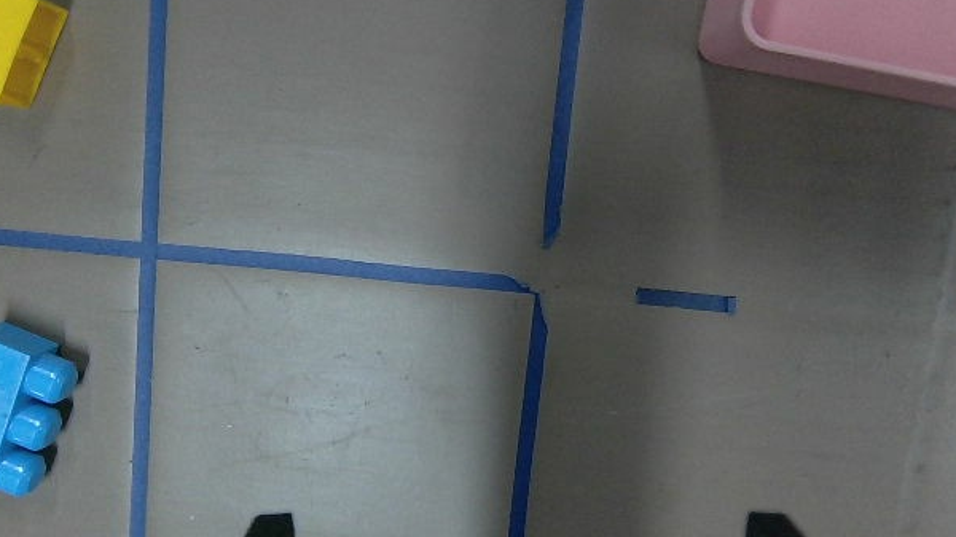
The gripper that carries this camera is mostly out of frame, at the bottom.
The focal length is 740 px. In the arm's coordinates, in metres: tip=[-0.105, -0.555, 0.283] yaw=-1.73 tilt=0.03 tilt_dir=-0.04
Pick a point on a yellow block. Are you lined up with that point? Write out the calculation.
Yellow block: at (3, 35)
Where the gripper would land: (494, 313)
Gap right in the image ≈ -0.267 m
Gap up in the image ≈ 0.165 m
Image right, in the arm's axes = (cos(yaw), sin(yaw)) = (cos(-1.73), sin(-1.73)) = (-0.159, -0.987)
Image up, in the arm's axes = (-sin(yaw), cos(yaw)) = (0.987, -0.159)
Move = gap right × image right + gap up × image up = -0.267 × (-0.159, -0.987) + 0.165 × (0.987, -0.159) = (0.205, 0.237) m
Goal = tip + move = (-0.105, -0.555) + (0.205, 0.237) = (0.100, -0.318) m
Length of the move = √(0.205² + 0.237²) = 0.313 m
Lined up (within 0.02 m)? 0.313 ≥ 0.02, so no
